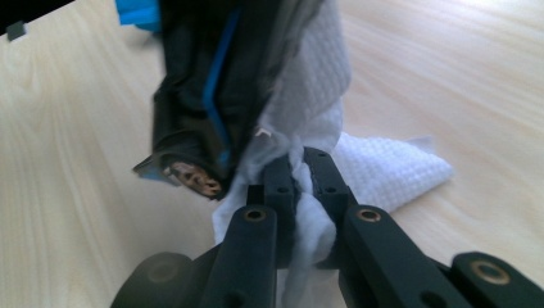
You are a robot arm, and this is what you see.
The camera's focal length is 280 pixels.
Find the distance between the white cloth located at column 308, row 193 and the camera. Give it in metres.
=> 0.085 metres.
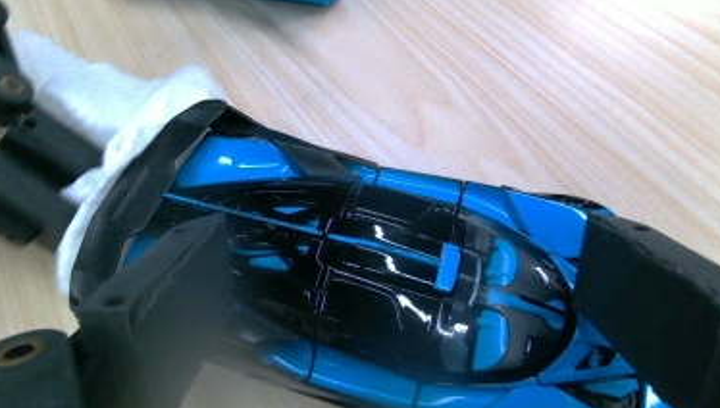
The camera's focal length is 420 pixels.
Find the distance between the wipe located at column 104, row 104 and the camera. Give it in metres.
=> 0.126 metres.
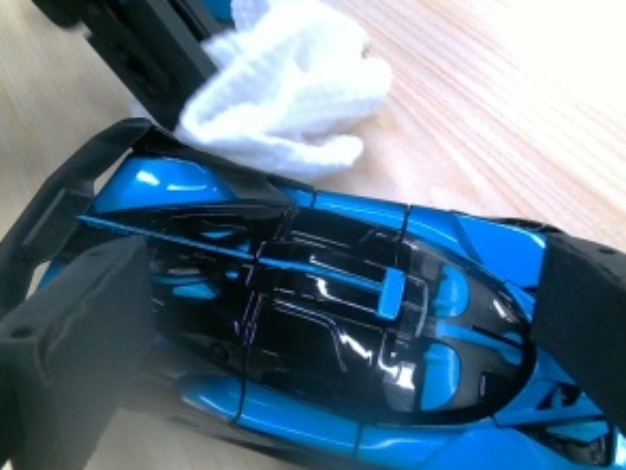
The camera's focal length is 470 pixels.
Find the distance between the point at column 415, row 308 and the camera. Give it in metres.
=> 0.097 metres.
